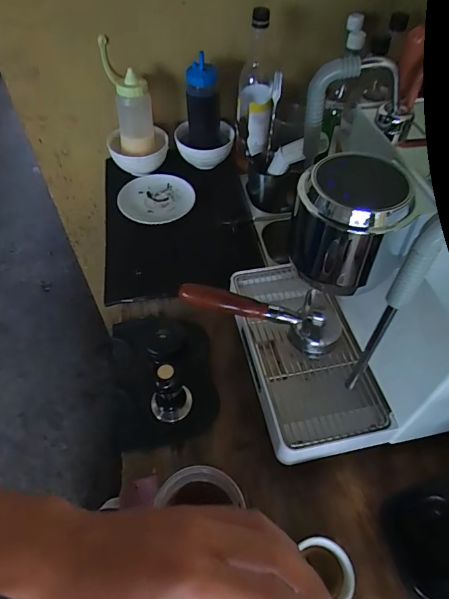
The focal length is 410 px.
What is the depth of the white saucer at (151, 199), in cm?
84.2
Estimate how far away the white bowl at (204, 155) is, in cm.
92.2
